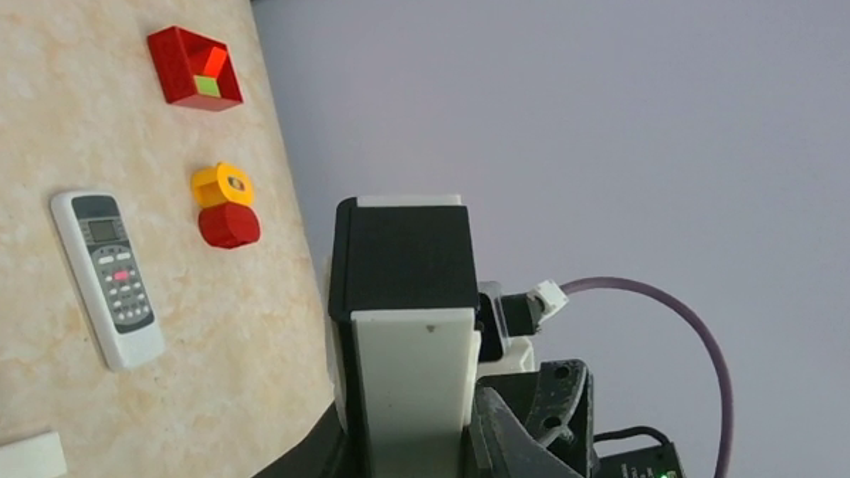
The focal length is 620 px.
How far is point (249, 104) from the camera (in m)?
0.759
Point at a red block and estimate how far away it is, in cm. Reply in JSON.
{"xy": [182, 48], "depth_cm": 57.4}
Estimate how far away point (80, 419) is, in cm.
41.3
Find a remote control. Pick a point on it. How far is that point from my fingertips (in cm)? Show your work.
Where the fingertips would meet: pixel (420, 401), depth ≈ 14.9 cm
Remote control: pixel (85, 212), depth ≈ 43.7 cm
Forward = object depth - fingertip depth = 43.7 - 14.9 = 28.8 cm
Right of the fingertips ≈ -24.0 cm
Down from the fingertips ≈ -9.8 cm
Total distance = √(forward² + right² + down²) = √(28.8² + (-24.0)² + (-9.8)²) = 38.7 cm
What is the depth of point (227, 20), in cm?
75.2
